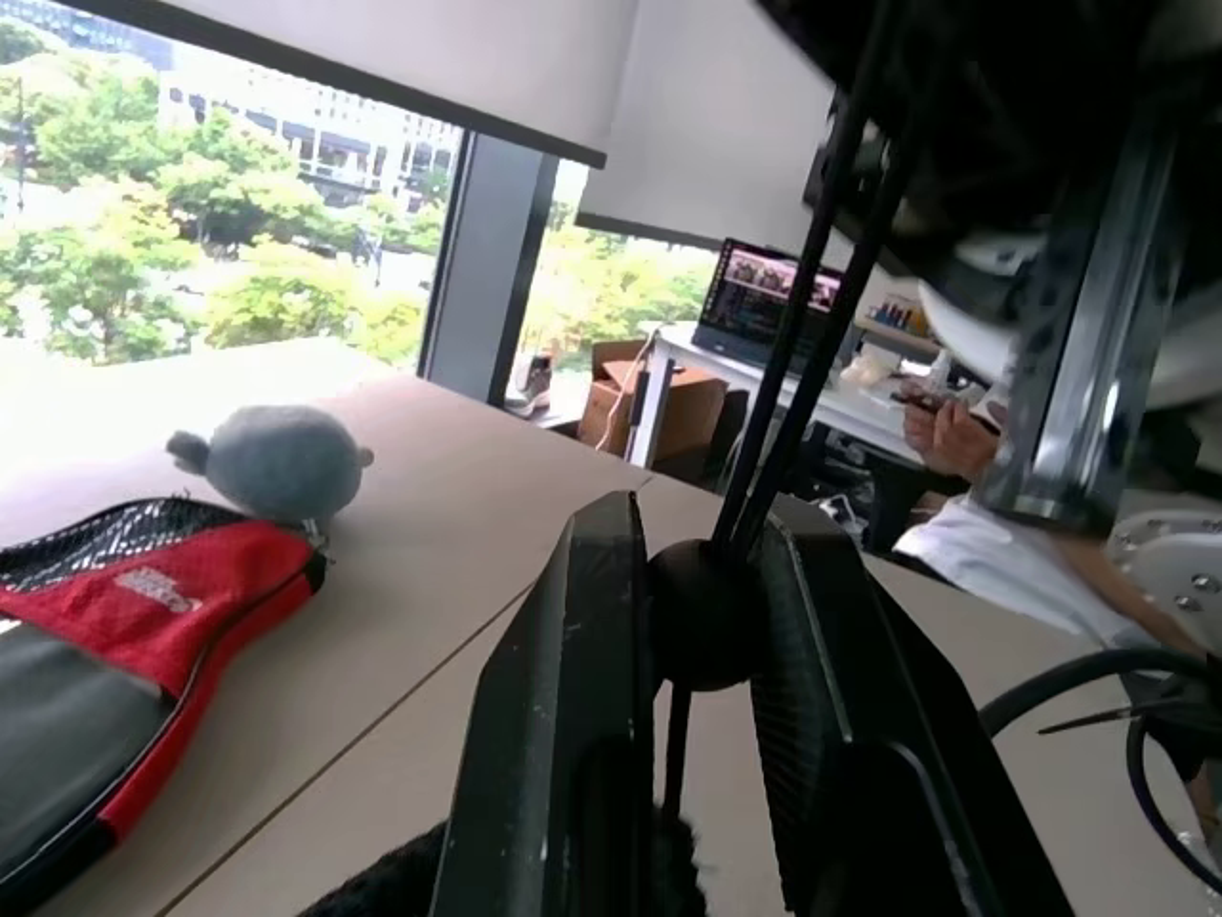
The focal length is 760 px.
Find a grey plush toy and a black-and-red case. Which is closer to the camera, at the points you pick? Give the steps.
Grey plush toy: pixel (277, 459), depth ≈ 40.4 cm
Black-and-red case: pixel (136, 650), depth ≈ 27.9 cm
Depths: 27.9 < 40.4
Closer to the camera: black-and-red case
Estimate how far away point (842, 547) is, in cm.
8.0
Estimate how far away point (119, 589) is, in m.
0.30
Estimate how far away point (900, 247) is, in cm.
13.0
